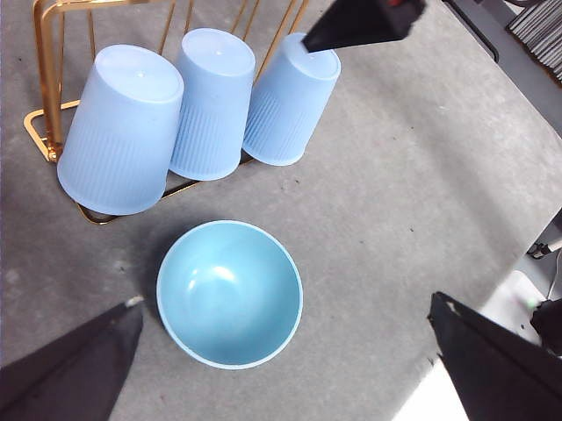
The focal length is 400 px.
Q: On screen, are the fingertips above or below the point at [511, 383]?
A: In the shot, the fingertips are above the point at [511, 383].
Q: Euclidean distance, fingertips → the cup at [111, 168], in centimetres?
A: 21.6 centimetres.
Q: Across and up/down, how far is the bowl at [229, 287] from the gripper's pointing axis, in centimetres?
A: Shift 5.5 centimetres left and 12.5 centimetres down.
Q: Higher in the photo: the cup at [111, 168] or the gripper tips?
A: The cup at [111, 168] is higher in the photo.
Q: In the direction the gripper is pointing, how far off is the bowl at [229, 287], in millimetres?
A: 216 millimetres in the pointing direction.
